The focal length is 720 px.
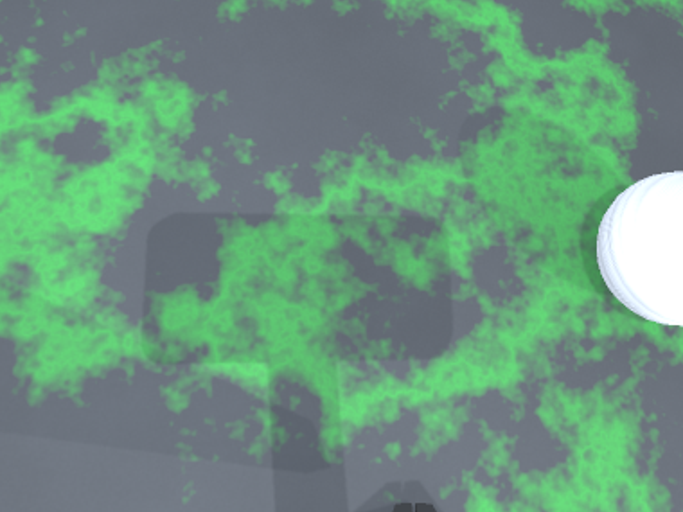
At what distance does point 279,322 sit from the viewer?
0.600ft

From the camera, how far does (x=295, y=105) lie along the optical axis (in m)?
0.198

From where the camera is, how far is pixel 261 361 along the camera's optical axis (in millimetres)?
180

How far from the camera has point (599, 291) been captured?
0.656ft

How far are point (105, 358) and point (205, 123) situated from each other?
0.066m

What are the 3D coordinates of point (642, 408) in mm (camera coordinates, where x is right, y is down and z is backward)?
(81, 41, -194)

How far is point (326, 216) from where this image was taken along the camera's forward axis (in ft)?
0.629

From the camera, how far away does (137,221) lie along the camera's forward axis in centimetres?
18.3

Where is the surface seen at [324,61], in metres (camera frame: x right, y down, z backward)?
(-0.005, -0.055, -0.203)

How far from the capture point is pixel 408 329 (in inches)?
7.40

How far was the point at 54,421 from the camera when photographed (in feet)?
0.554

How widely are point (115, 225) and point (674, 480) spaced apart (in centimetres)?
15.9
